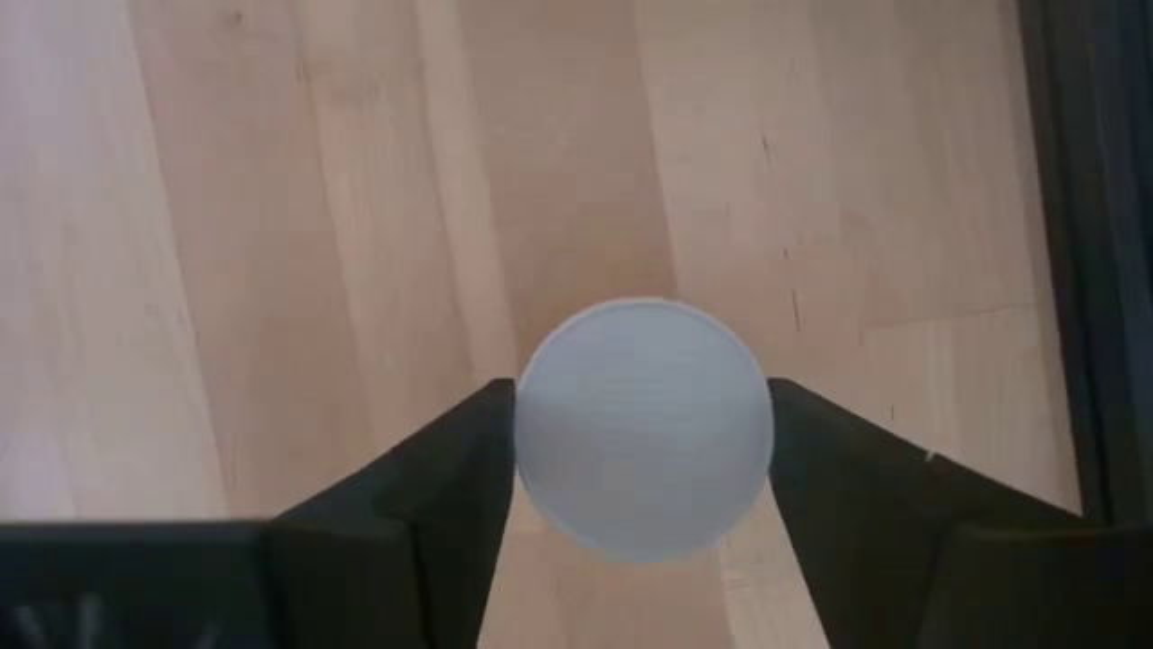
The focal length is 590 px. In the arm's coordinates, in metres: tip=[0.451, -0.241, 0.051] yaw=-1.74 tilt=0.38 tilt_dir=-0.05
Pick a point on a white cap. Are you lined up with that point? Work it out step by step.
White cap: at (642, 393)
Spot straight below the gripper: (634, 424)
Gap right in the image ~ 0.001 m
Gap up in the image ~ 0.007 m
Image right, in the arm's axes = (cos(yaw), sin(yaw)) = (cos(-1.74), sin(-1.74)) = (-0.168, -0.986)
Image up, in the arm's axes = (-sin(yaw), cos(yaw)) = (0.986, -0.168)
Move = gap right * image right + gap up * image up = 0.001 * (-0.168, -0.986) + 0.007 * (0.986, -0.168) = (0.007, -0.002) m
Target = tip + move = (0.451, -0.241) + (0.007, -0.002) = (0.458, -0.243) m
Length of the move = sqrt(0.007**2 + (-0.002)**2) = 0.007 m
Lined up (within 0.02 m)? 0.007 < 0.02, so yes
